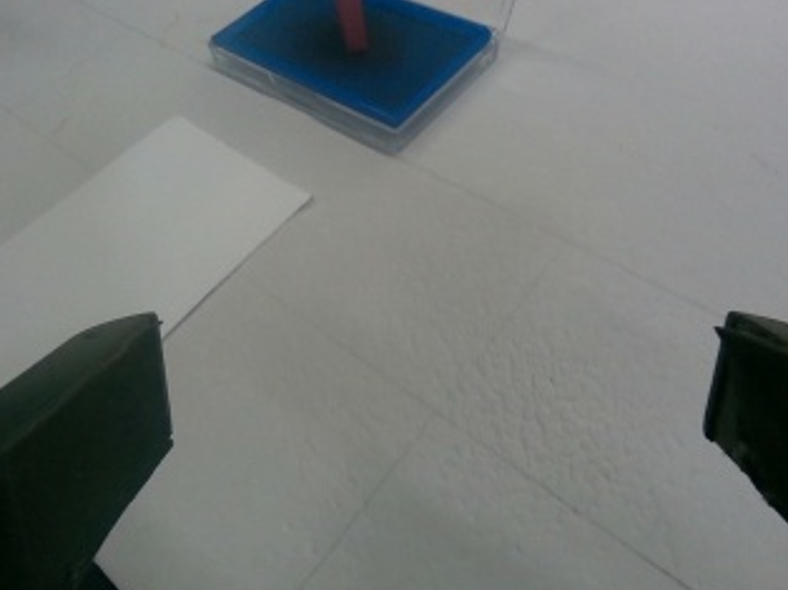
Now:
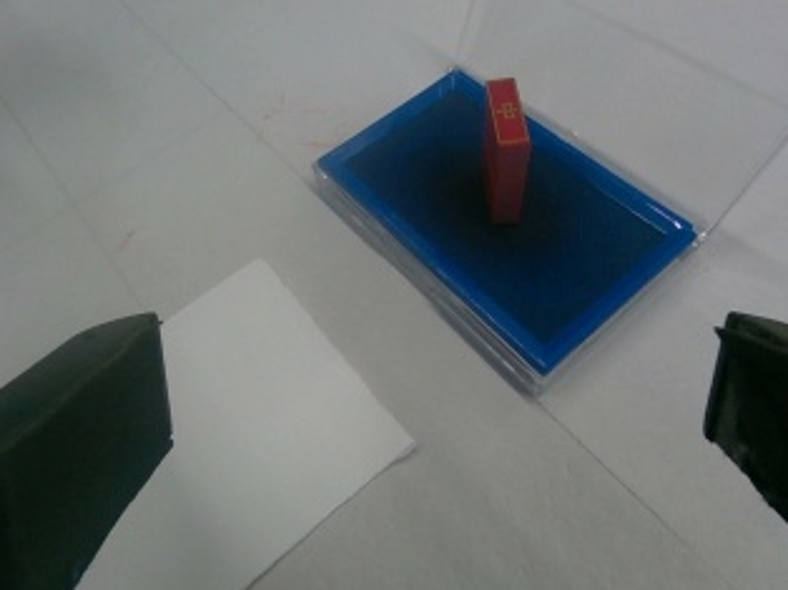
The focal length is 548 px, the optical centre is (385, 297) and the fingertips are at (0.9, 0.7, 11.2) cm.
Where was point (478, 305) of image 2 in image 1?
[344, 99]
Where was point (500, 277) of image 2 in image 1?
[358, 81]
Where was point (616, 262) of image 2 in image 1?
[440, 58]
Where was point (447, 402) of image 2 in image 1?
[332, 170]
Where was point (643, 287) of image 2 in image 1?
[461, 69]
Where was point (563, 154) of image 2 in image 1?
[389, 3]
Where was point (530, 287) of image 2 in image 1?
[380, 83]
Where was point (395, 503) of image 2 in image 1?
[303, 234]
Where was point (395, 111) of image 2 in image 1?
out of view
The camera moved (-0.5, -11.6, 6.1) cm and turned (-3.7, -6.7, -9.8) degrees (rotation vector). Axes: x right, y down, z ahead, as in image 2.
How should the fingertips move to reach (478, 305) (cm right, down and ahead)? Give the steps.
In image 1: (344, 99)
Lens distortion: small
Without the rotation = (344, 99) rotated by (3.7, 6.7, 9.8) degrees = (446, 59)
Shift in y = 59 - 305 = -246 px
Pixels from centre = 59 - 297 = -238 px
Depth = (focal length · move down - pixels from centre · move ahead) / shift = (548 · (-11.6) - (-238) · 6.1) / (-246) = (-6356.8 - (-1451.8)) / (-246) = -4905 / (-246) = 19.9 cm
Right of the camera = (x - centre x) · depth / focal length = (478 - 385) · 19.9 / 548 = 3.4 cm
Down from the camera = (y - centre y) · depth / focal length = (305 - 297) · 19.9 / 548 = 0.3 cm
Offset = (right, down, depth) - fingertips = (3.4, 0.3, 19.9) - (0.9, 0.7, 11.2) = (2.5, -0.4, 8.7) cm
Between the fingers? no
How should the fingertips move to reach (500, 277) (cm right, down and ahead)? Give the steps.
In image 1: (358, 81)
Lens distortion: small
Without the rotation = (358, 81) rotated by (3.7, 6.7, 9.8) degrees = (464, 42)
Shift in y = 42 - 277 = -235 px
Pixels from centre = 42 - 297 = -255 px
Depth = (focal length · move down - pixels from centre · move ahead) / shift = (548 · (-11.6) - (-255) · 6.1) / (-235) = (-6356.8 - (-1555.5)) / (-235) = -4801.3 / (-235) = 20.4 cm
Right of the camera = (x - centre x) · depth / focal length = (500 - 385) · 20.4 / 548 = 4.3 cm
Down from the camera = (y - centre y) · depth / focal length = (277 - 297) · 20.4 / 548 = -0.7 cm
Offset = (right, down, depth) - fingertips = (4.3, -0.7, 20.4) - (0.9, 0.7, 11.2) = (3.4, -1.4, 9.2) cm
Between the fingers? no
